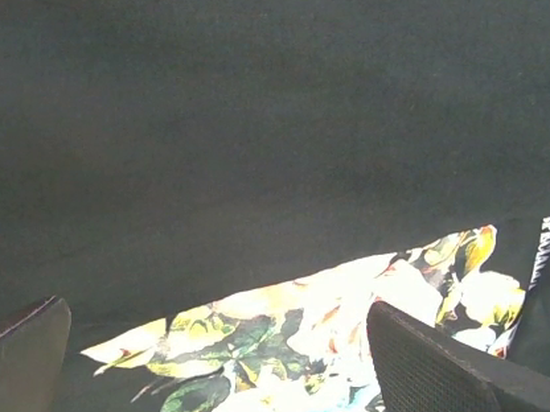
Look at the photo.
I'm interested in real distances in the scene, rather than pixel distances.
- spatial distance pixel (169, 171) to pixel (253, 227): 4cm
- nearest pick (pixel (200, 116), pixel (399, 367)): pixel (399, 367)
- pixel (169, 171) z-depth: 20cm
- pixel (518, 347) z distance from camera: 30cm
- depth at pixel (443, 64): 22cm
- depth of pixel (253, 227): 22cm
